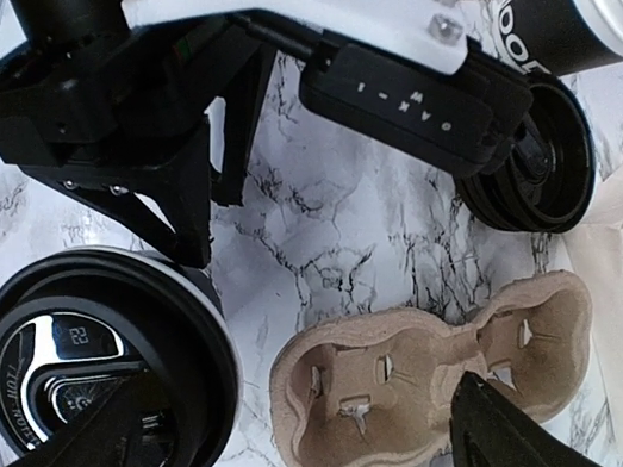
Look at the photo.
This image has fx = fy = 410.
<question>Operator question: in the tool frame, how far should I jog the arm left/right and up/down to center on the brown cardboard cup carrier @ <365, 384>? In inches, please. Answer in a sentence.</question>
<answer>Aligning the claw with the brown cardboard cup carrier @ <365, 384> in the gripper's frame takes 1.8in right and 4.8in down.</answer>
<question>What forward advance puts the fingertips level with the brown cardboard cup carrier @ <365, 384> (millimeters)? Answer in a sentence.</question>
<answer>Moving straight along its axis, the tool tip reaches the level of the brown cardboard cup carrier @ <365, 384> after 101mm.</answer>
